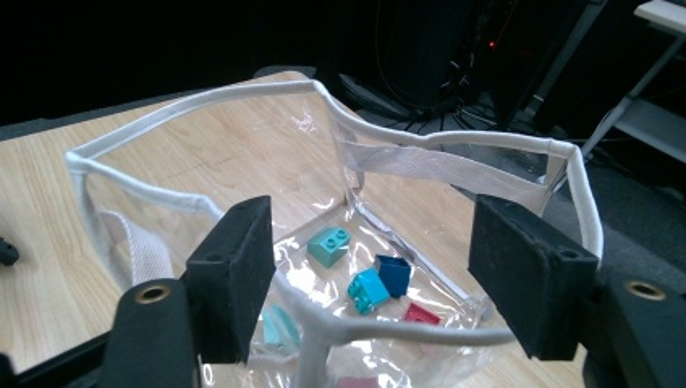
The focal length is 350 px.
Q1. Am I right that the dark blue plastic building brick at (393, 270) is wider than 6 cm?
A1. no

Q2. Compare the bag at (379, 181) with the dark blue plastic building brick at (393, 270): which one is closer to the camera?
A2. the dark blue plastic building brick

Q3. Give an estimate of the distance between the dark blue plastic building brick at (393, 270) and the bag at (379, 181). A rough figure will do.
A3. 15 cm

